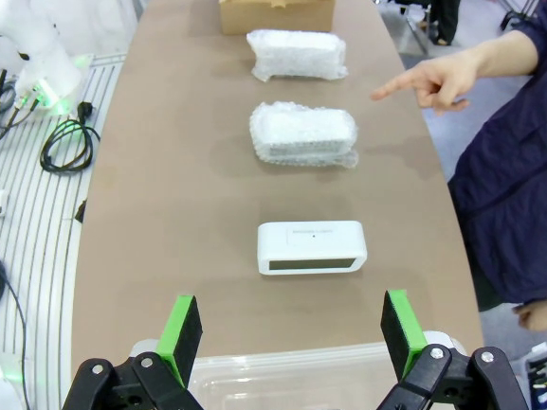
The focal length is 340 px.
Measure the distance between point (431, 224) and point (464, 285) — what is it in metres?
0.109

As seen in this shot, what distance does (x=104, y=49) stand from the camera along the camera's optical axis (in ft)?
5.856

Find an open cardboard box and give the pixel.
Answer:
[276,0]

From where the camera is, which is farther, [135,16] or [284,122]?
[135,16]

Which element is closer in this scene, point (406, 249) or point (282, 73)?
point (406, 249)

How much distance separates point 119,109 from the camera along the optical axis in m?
0.594

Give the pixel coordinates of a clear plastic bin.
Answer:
[295, 377]

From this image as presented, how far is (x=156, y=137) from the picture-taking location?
1.847 ft

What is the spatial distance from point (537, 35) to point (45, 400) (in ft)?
3.634

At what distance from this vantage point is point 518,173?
1.562ft

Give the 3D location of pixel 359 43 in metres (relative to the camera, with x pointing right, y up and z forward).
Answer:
(0.189, 0.359, 0.691)

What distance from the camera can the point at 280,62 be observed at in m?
0.589

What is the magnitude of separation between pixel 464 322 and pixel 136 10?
2.325 meters

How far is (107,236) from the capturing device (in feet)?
1.581

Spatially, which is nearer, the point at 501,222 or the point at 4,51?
the point at 501,222

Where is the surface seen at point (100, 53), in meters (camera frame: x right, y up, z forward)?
(-1.074, 0.928, 1.800)

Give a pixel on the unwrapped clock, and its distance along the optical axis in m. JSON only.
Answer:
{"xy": [312, 246], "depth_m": 0.407}

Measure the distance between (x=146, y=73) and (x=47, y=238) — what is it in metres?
0.400

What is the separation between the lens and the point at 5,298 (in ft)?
1.812

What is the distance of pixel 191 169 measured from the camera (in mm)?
535
